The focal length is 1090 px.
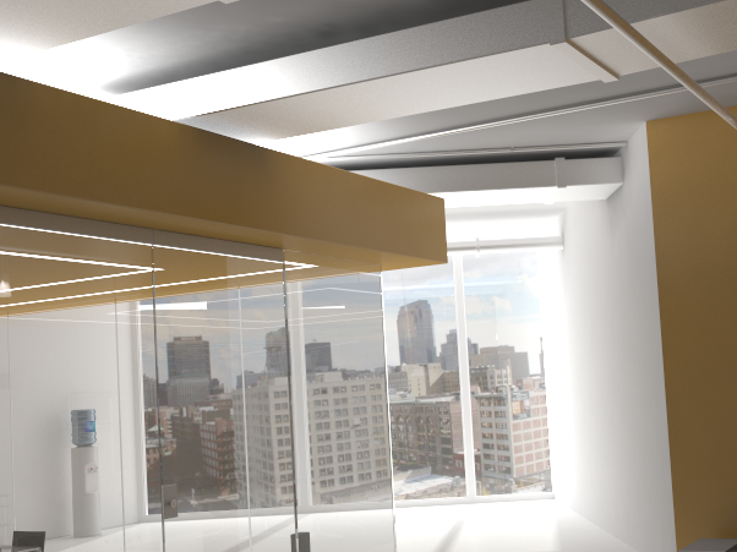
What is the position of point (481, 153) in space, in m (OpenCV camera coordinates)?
(1.23, -1.32, 11.77)

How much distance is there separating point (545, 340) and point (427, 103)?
11100mm

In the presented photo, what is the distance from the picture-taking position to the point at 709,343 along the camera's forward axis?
33.9 feet

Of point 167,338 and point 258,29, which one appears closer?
point 258,29

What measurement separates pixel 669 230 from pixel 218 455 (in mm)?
4945

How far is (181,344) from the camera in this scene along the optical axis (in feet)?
28.1

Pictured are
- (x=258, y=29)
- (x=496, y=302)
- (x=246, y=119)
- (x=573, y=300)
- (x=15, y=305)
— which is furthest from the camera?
(x=496, y=302)

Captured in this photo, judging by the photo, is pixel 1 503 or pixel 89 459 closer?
pixel 1 503

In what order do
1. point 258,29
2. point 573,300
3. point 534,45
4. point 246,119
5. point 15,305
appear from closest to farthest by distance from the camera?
point 534,45, point 15,305, point 258,29, point 246,119, point 573,300

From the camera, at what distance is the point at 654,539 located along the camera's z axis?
36.9ft

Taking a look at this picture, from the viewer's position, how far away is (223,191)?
8410mm

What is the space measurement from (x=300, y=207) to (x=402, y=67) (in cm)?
234

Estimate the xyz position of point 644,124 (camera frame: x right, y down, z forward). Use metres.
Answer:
(2.77, -1.52, 10.89)

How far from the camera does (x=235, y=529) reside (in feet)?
29.1

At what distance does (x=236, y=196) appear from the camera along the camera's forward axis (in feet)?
28.0

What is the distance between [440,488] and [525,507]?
1725 mm

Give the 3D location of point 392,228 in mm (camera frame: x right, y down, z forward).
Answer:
(235, -463, 10620)

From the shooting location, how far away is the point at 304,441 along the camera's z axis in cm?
983

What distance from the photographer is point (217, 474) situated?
28.7ft

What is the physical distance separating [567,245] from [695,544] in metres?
6.82

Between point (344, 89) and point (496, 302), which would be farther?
point (496, 302)

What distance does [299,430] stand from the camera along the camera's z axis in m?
9.78

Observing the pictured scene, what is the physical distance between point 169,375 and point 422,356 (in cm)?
1058
